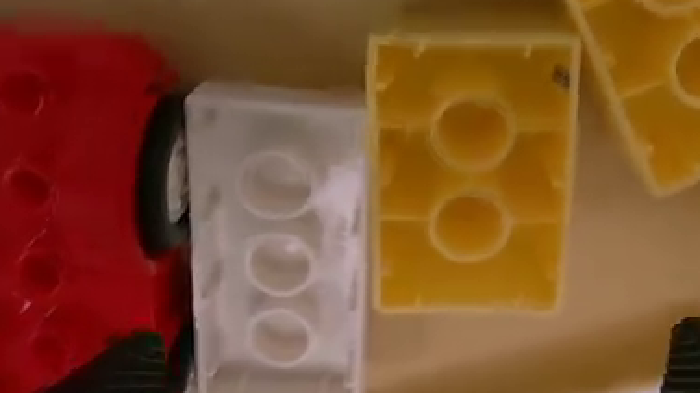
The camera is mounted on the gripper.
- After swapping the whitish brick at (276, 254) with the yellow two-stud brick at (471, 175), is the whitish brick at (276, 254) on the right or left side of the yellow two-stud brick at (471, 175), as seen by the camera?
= right
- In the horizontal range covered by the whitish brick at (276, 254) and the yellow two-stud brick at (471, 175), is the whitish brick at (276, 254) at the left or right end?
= left
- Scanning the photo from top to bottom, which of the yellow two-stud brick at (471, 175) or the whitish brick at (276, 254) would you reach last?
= the whitish brick
